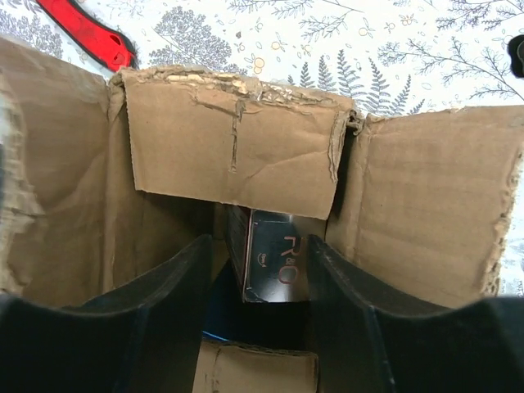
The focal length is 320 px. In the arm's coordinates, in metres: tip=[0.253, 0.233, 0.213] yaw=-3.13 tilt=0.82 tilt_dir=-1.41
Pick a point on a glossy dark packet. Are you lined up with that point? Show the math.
Glossy dark packet: at (278, 262)
Spot straight below the gripper: (259, 241)
Gap right in the picture ≈ 0.009 m
Gap up in the picture ≈ -0.009 m
Picture right, in the arm's axes = (cos(yaw), sin(yaw)) = (cos(-3.13), sin(-3.13)) = (-1.000, -0.012)
Picture up, in the arm's axes = (-sin(yaw), cos(yaw)) = (0.012, -1.000)
Move = gap right × picture right + gap up × picture up = 0.009 × (-1.000, -0.012) + (-0.009) × (0.012, -1.000) = (-0.009, 0.009) m
Goal = tip + move = (0.253, 0.233) + (-0.009, 0.009) = (0.244, 0.242) m
Distance to move = √((-0.009)² + 0.009²) = 0.013 m
Lined up (within 0.02 m)? 0.013 < 0.02, so yes
